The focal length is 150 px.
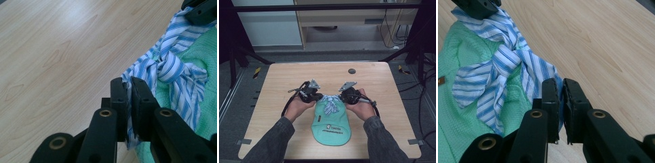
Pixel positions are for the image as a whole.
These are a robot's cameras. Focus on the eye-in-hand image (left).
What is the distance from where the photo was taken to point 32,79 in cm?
21.9

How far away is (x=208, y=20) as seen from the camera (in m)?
0.118

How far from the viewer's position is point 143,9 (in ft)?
0.860

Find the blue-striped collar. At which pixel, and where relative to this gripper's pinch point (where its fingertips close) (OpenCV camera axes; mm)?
(171,73), offset (31, -13, -14)

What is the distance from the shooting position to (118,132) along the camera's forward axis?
0.257 ft

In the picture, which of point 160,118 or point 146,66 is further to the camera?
point 146,66

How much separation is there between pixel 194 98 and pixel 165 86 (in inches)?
0.95

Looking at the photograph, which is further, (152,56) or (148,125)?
(152,56)

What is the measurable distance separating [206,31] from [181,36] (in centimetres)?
2.6

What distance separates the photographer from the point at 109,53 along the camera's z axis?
8.96 inches

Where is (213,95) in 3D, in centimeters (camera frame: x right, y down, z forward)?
(12.6, 1.7, 17.2)

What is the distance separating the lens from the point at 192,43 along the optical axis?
0.122 m

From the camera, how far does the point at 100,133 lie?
0.191ft

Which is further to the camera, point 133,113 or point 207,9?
point 207,9

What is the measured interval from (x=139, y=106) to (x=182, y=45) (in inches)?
2.98

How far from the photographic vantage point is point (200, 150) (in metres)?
0.048

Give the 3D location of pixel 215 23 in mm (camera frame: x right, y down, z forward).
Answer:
(93, -50, 125)

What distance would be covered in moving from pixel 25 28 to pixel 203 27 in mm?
276
